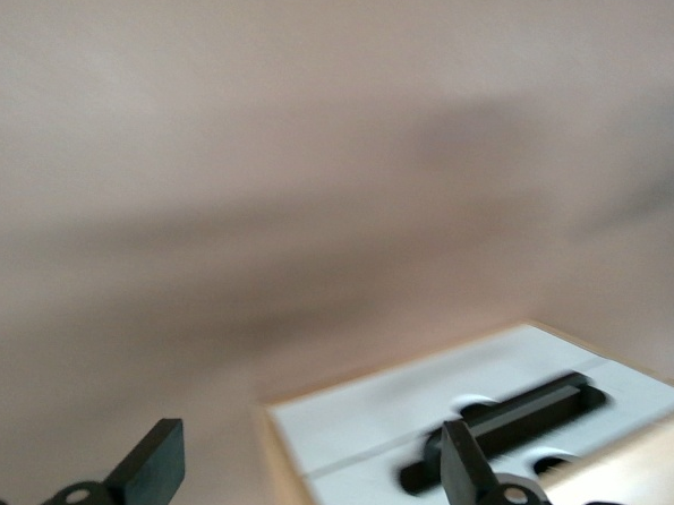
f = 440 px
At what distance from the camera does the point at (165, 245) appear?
The point at (165, 245) sits about 35.0 cm away.
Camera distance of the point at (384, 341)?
Estimated at 45.5 cm.
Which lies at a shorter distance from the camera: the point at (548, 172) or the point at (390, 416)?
That's the point at (390, 416).
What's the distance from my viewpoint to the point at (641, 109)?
About 53.3 cm from the camera.
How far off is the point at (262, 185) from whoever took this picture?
Somewhere near 37.1 cm.
